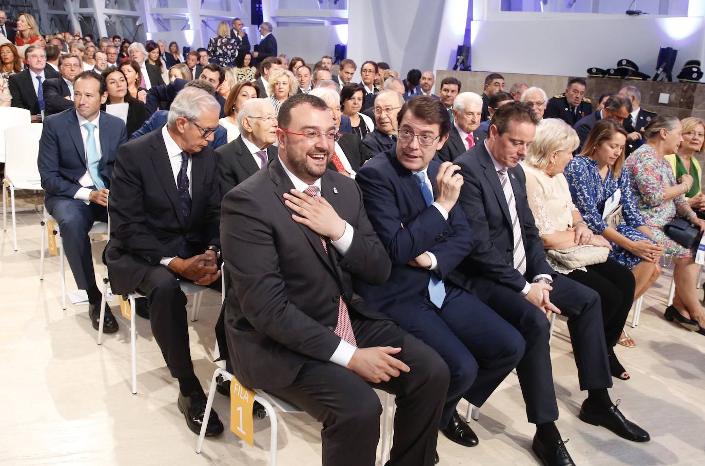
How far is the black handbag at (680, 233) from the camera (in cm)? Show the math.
Edge pixels: (664, 225), (698, 245)
True size: about 26.3 cm
Apparent size = sqrt((698 - 664)^2 + (245 - 225)^2) = 39 px
Focal length: about 590 px
Depth = focal length * true size / apparent size = 590 * 26.3 / 39 = 397.9 cm
